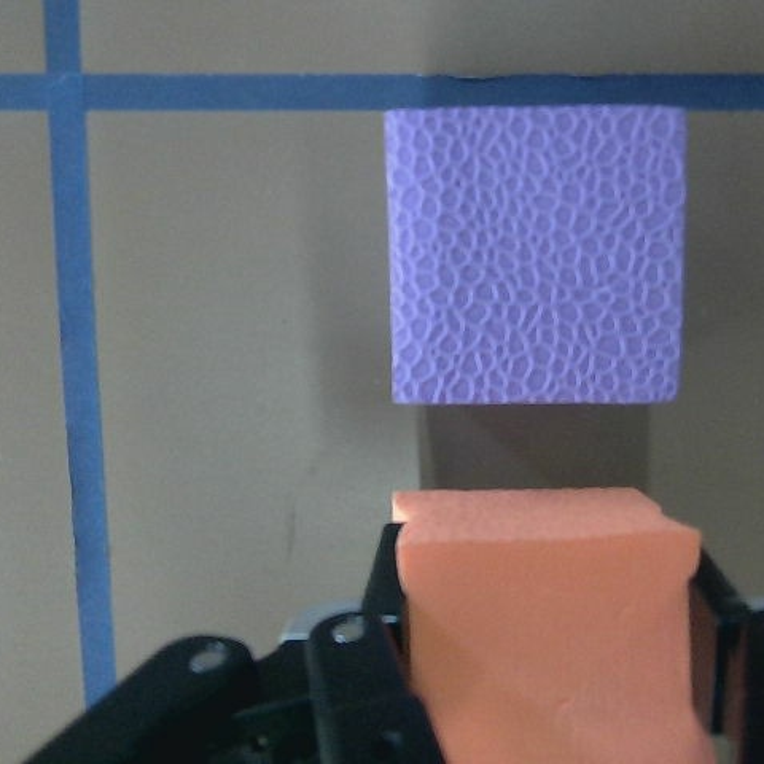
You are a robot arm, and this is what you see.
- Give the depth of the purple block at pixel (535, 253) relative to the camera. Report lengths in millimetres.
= 149
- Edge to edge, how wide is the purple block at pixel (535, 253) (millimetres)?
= 59
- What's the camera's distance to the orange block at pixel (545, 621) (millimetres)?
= 145
